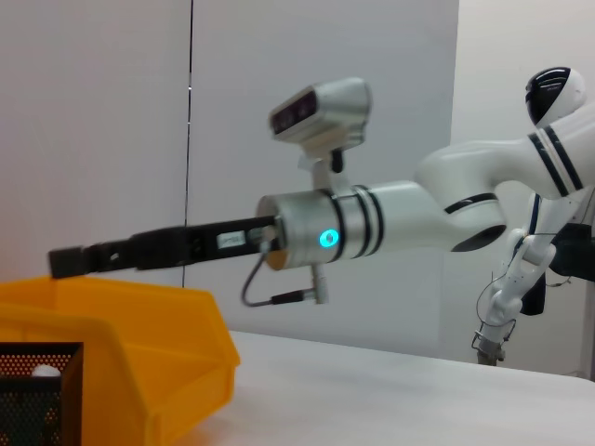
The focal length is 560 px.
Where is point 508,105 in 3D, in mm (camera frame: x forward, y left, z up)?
(2395, -908, 506)

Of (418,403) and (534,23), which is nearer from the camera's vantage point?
(418,403)

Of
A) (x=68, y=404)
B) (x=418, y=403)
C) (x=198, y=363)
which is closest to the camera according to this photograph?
(x=68, y=404)

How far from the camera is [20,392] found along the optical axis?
0.32 metres

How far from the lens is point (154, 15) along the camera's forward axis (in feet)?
2.61

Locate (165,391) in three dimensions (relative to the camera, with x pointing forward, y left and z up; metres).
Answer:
(0.528, 0.117, -0.154)

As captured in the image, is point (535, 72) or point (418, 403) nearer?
point (418, 403)

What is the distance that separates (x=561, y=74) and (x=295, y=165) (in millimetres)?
1396

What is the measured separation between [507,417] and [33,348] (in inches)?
17.87

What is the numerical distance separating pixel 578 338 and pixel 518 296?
0.77 m

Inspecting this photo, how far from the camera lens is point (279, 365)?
71.5cm

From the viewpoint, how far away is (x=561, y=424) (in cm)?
57.1

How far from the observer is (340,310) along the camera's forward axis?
2.779ft

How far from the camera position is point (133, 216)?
0.80 m

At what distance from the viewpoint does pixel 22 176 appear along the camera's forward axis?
2.263ft

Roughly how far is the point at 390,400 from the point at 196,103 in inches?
20.86

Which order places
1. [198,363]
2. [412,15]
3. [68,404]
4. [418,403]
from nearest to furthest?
[68,404]
[198,363]
[418,403]
[412,15]

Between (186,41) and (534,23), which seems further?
(534,23)

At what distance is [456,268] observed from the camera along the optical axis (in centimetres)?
246.3

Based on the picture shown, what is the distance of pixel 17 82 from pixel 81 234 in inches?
7.96

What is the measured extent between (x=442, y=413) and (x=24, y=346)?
0.40 meters

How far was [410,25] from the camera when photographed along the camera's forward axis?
2.621ft

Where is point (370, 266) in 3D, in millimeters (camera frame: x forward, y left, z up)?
(833, -116, -60)
